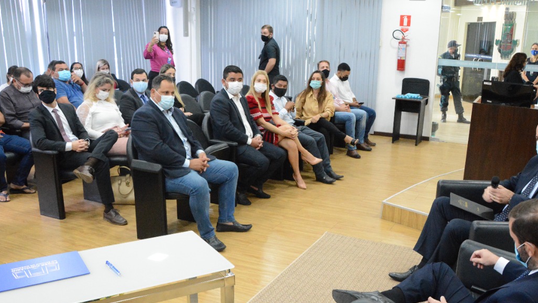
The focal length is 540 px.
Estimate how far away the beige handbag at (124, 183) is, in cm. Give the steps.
Edge pixels: (120, 167), (125, 205)
Real span: about 36.5 cm
Span in pixels = sqrt((125 - 120)^2 + (205 - 167)^2) = 38 px
Distance = focal length * real span / span in pixels = 540 * 36.5 / 38 = 518.7 cm
